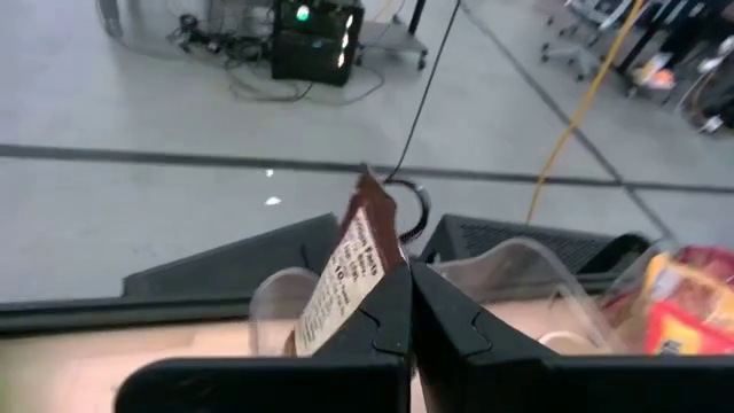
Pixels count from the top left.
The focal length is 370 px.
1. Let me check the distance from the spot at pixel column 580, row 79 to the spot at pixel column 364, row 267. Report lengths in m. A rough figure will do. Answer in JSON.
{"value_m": 4.1}
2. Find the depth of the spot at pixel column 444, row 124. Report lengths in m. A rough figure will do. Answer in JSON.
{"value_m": 2.3}
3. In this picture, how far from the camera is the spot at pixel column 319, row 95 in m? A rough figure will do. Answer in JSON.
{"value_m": 2.1}
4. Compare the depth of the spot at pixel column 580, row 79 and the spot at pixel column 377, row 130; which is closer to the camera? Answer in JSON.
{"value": "spot at pixel column 377, row 130"}
